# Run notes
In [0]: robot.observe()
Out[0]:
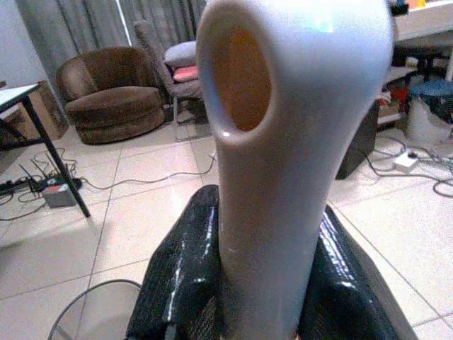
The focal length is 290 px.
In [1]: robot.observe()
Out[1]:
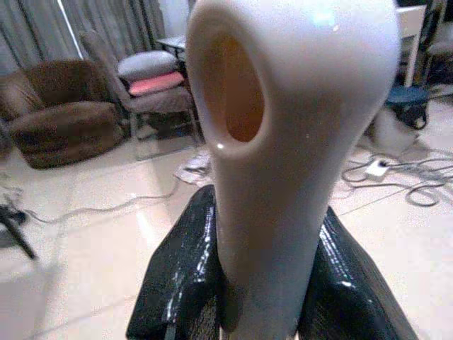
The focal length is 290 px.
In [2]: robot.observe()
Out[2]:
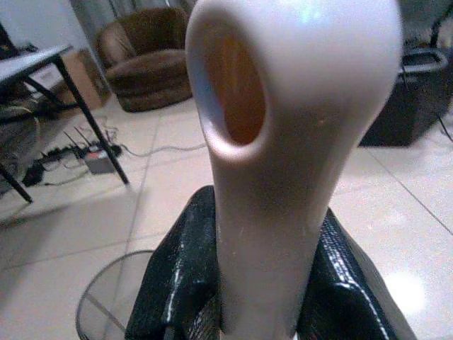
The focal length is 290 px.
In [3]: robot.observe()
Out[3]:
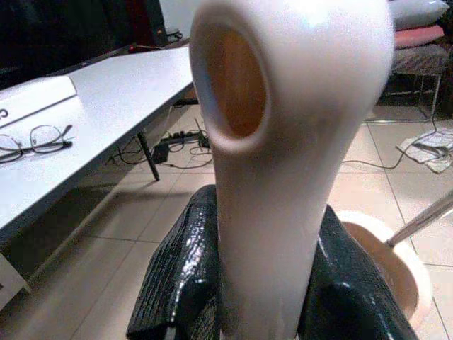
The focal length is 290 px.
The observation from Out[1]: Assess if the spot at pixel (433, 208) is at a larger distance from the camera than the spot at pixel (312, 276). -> yes
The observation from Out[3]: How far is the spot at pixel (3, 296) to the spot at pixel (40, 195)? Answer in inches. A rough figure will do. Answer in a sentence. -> A string stretched from the spot at pixel (3, 296) to the spot at pixel (40, 195) would measure 35 in.
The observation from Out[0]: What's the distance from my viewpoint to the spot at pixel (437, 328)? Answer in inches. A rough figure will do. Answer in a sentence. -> Looking through the camera, the spot at pixel (437, 328) is about 31 in away.
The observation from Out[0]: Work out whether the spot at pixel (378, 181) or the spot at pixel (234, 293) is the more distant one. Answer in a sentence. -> Measured from the camera, the farther of the spot at pixel (378, 181) and the spot at pixel (234, 293) is the spot at pixel (378, 181).
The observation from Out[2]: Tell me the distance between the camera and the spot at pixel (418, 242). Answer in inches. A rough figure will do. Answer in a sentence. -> Looking through the camera, the spot at pixel (418, 242) is about 33 in away.
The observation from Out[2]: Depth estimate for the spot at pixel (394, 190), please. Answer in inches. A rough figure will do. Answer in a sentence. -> From where the picture was taken, the spot at pixel (394, 190) is about 40 in away.
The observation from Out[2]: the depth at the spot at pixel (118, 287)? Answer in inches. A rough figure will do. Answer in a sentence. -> The distance between the lens and the spot at pixel (118, 287) is 28 in.
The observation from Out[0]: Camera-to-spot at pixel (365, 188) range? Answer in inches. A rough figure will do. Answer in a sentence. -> The spot at pixel (365, 188) is at a depth of 51 in.
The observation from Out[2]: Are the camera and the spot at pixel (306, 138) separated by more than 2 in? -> yes
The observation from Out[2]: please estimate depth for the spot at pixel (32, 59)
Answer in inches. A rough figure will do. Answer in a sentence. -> In camera coordinates, the spot at pixel (32, 59) has a depth of 38 in.
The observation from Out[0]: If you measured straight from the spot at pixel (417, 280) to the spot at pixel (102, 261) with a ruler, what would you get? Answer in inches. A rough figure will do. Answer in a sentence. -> The real-world distance between the spot at pixel (417, 280) and the spot at pixel (102, 261) is approximately 44 in.
